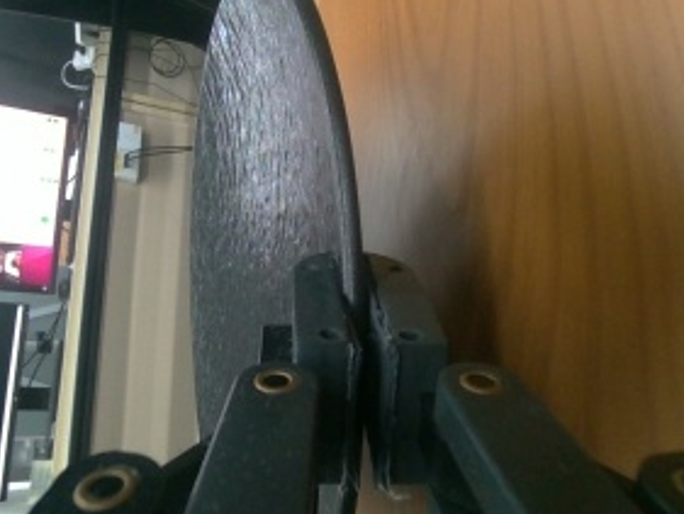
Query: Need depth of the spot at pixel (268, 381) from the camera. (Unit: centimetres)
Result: ~7.3 cm
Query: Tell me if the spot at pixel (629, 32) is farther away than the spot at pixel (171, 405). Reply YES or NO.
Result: NO
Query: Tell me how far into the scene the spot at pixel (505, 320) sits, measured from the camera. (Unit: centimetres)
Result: ~16.0 cm
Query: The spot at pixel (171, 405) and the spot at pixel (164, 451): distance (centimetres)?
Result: ~12.3 cm
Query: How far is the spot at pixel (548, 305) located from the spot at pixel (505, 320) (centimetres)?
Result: ~1.6 cm
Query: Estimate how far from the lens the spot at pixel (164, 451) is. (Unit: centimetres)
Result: ~139.0 cm
